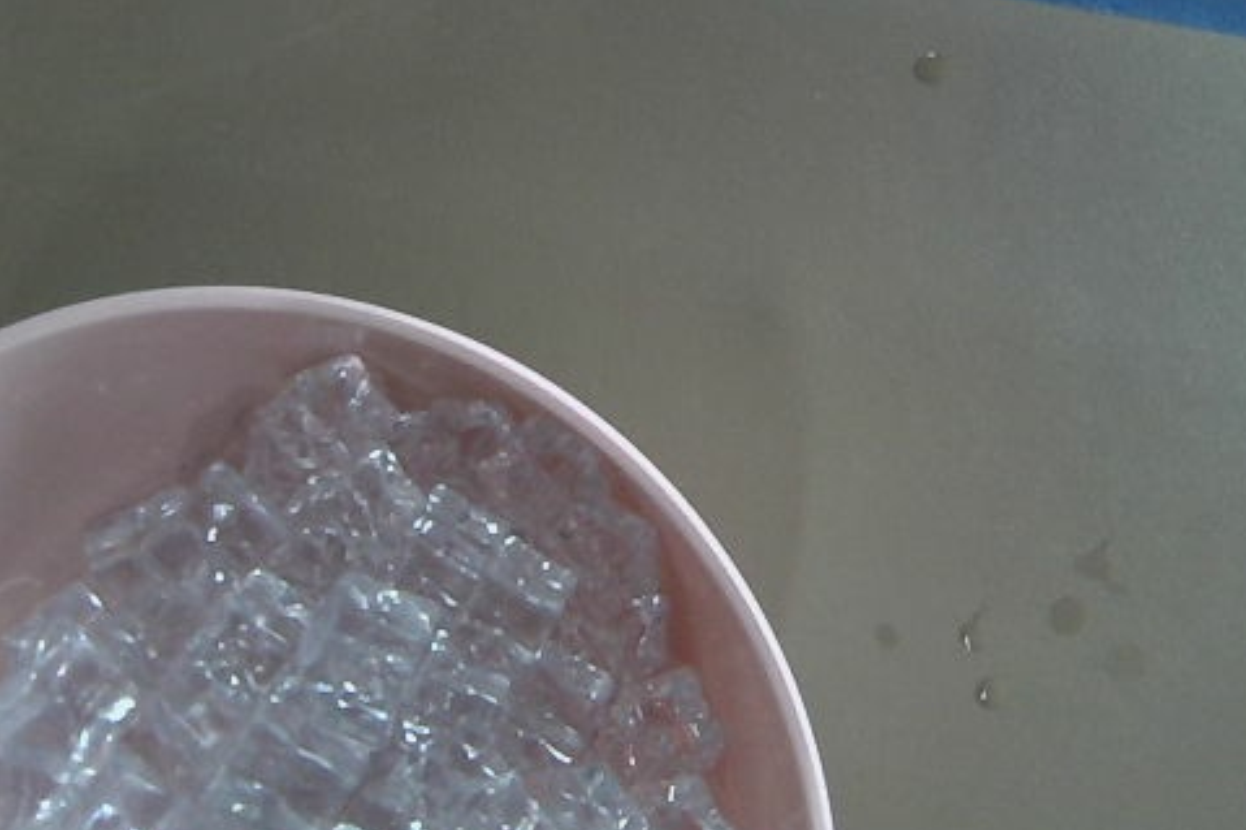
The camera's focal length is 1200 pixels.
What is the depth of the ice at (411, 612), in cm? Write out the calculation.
Real size ≈ 13.7 cm
Edges: (35, 612), (667, 612)
Size in pixels = 667 − 35 = 632 px
Depth = focal length × real size / size in pixels = 1200 × 13.7 / 632 = 26.0 cm
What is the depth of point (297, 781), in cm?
24.1
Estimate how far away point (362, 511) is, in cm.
25.2
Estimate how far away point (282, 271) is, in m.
0.296
